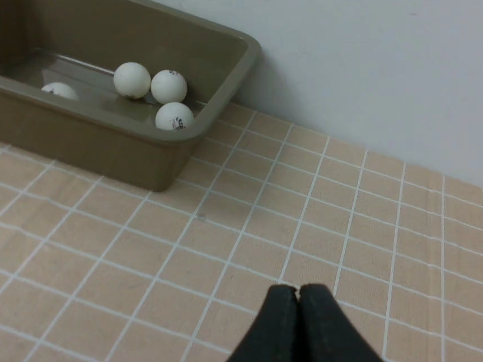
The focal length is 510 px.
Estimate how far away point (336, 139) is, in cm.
62.1
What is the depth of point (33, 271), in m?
0.394
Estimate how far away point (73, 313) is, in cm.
37.4
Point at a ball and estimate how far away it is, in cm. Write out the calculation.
Pixel: (132, 78)
Edges: (113, 76), (150, 83)
Apparent size = sqrt((150 - 113)**2 + (83 - 76)**2) = 38 px
Real size ~ 4.0 cm
Distance from the camera = focal length * real size / apparent size = 510 * 4.0 / 38 = 53.7 cm
